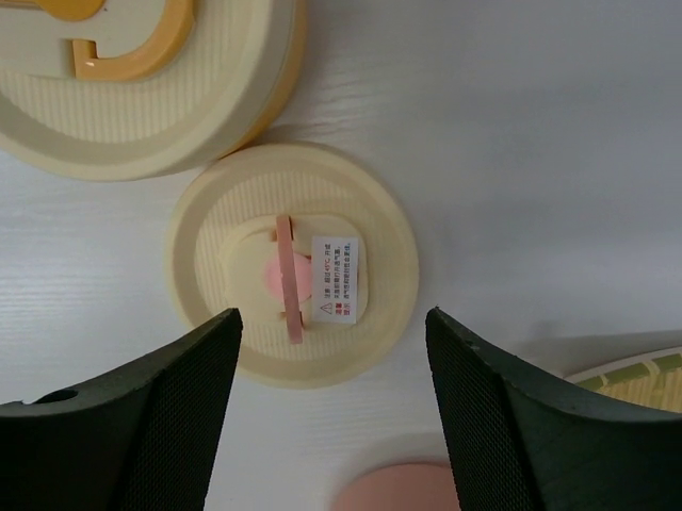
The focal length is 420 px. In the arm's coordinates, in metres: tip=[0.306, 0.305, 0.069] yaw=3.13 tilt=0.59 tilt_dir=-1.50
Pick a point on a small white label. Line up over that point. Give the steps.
Small white label: at (335, 254)
Spot straight below the gripper: (336, 281)
Error right in the image ≈ 0.000 m
Error up in the image ≈ 0.012 m
Image right, in the arm's axes = (cos(yaw), sin(yaw)) = (cos(3.13), sin(3.13)) = (-1.000, 0.012)
Image up, in the arm's axes = (-sin(yaw), cos(yaw)) = (-0.012, -1.000)
Move = error right × image right + error up × image up = 0.000 × (-1.000, 0.012) + 0.012 × (-0.012, -1.000) = (0.000, -0.012) m
Goal = tip + move = (0.306, 0.305) + (0.000, -0.012) = (0.306, 0.293) m
Distance to move = √(0.000² + (-0.012)²) = 0.012 m
Already lined up (within 0.02 m)? 0.012 < 0.02, so yes
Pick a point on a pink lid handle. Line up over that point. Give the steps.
Pink lid handle: at (285, 236)
Spot straight below the gripper: (336, 281)
Error right in the image ≈ -0.022 m
Error up in the image ≈ 0.020 m
Image right, in the arm's axes = (cos(yaw), sin(yaw)) = (cos(3.13), sin(3.13)) = (-1.000, 0.012)
Image up, in the arm's axes = (-sin(yaw), cos(yaw)) = (-0.012, -1.000)
Move = error right × image right + error up × image up = -0.022 × (-1.000, 0.012) + 0.020 × (-0.012, -1.000) = (0.022, -0.020) m
Goal = tip + move = (0.306, 0.305) + (0.022, -0.020) = (0.328, 0.285) m
Distance to move = √(0.022² + (-0.020)²) = 0.030 m
Already lined up (within 0.02 m)? 0.030 ≥ 0.02, so no
